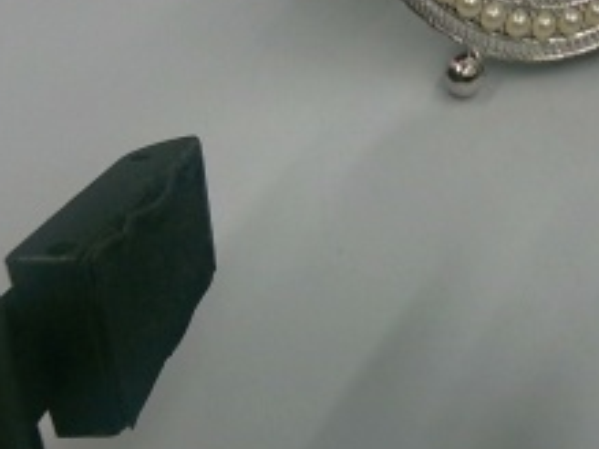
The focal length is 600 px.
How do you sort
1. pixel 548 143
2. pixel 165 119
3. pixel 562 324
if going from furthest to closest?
pixel 165 119, pixel 548 143, pixel 562 324

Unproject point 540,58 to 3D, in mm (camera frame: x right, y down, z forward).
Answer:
(70, -48, 163)

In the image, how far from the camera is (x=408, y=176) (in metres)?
0.163

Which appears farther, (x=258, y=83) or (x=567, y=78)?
(x=258, y=83)

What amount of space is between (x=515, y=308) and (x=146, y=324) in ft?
0.297

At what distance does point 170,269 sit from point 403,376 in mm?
68

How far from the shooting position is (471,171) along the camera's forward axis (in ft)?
0.526

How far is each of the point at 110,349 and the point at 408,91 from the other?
0.133 m

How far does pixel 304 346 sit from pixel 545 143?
0.088 metres

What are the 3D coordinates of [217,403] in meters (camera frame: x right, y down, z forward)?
(-0.018, 0.040, 0.139)

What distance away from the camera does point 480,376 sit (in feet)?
0.426

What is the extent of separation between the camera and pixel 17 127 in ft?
0.659

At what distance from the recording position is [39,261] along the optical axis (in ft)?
0.227

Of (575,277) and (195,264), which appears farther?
(575,277)

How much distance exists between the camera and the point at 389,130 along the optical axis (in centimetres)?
17.4

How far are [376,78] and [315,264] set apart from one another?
2.69 inches

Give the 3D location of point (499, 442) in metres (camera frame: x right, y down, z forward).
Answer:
(0.042, 0.046, 0.122)

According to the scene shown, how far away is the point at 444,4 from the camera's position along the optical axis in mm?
157

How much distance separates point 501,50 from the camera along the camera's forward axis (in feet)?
0.534

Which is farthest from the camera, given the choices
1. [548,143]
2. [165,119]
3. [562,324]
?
[165,119]

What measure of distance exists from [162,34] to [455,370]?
15.4cm

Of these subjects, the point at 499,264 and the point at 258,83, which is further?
the point at 258,83

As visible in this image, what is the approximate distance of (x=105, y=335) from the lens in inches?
2.85
